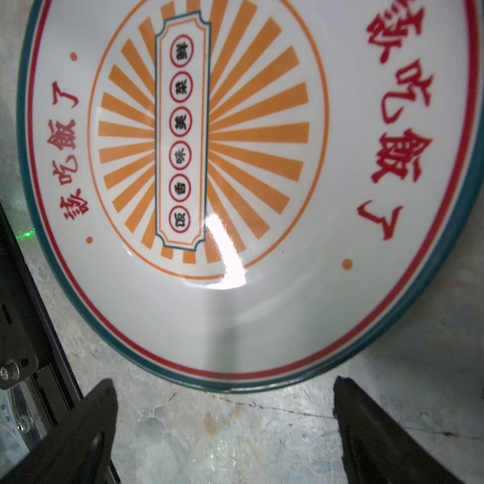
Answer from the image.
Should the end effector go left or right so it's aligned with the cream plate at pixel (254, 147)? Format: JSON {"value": "right"}
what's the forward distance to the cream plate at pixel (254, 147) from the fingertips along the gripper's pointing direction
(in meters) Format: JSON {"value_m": 0.058}
